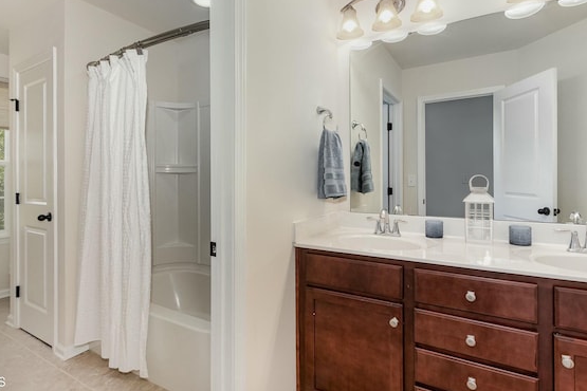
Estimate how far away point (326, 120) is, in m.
1.906
